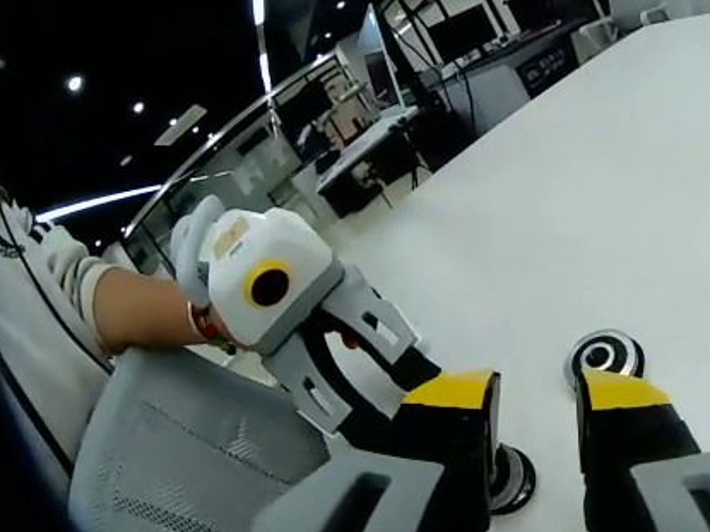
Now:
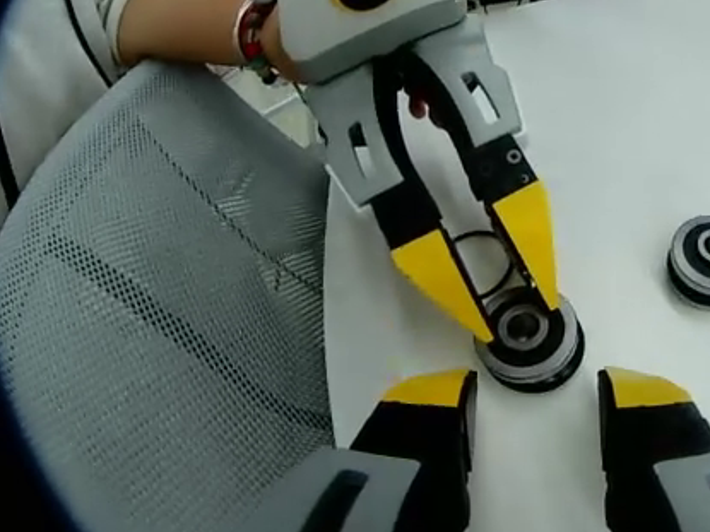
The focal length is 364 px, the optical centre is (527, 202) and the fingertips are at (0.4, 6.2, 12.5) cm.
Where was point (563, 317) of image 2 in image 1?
[507, 453]
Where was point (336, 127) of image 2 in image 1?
[292, 382]
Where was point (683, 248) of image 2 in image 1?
[573, 368]
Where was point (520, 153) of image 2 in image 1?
[423, 356]
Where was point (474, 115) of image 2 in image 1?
[382, 342]
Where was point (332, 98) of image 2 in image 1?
[281, 362]
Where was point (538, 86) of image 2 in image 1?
[439, 278]
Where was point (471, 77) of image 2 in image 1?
[368, 315]
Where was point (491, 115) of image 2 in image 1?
[393, 337]
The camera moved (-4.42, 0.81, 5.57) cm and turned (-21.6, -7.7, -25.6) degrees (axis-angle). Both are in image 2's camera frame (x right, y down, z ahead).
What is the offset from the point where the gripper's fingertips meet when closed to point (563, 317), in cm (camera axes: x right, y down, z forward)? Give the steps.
Same point in image 1: (507, 453)
Lens distortion: too large to triangulate
Estimated depth ≈ 13.3 cm
Right of the camera ≈ 1.4 cm
Down from the camera ≈ 4.4 cm
Offset = (right, down, depth) - fingertips = (1.4, 4.4, 13.3) - (0.4, 6.2, 12.5) = (1.0, -1.8, 0.8) cm
Between the fingers? maybe
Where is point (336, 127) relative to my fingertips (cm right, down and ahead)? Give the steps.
Same point in image 1: (292, 382)
Lens distortion: too large to triangulate
Estimated depth ≈ 13.1 cm
Right of the camera ≈ -7.8 cm
Down from the camera ≈ -3.0 cm
Offset = (right, down, depth) - fingertips = (-7.8, -3.0, 13.1) - (0.4, 6.2, 12.5) = (-8.2, -9.2, 0.6) cm
Between the fingers? no
